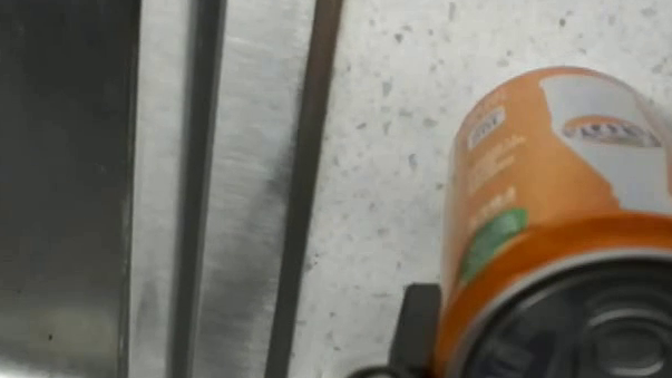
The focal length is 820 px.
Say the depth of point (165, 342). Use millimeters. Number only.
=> 238
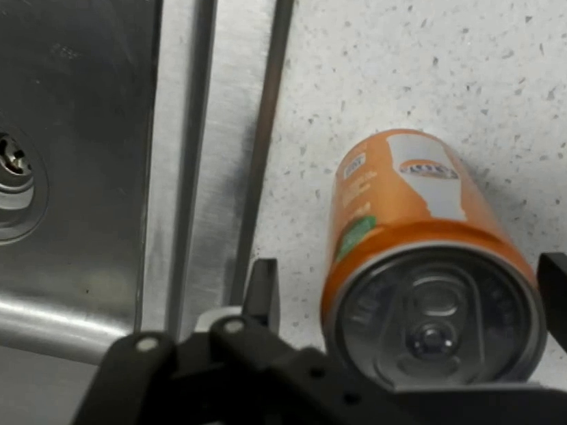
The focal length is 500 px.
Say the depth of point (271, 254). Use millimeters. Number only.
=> 229
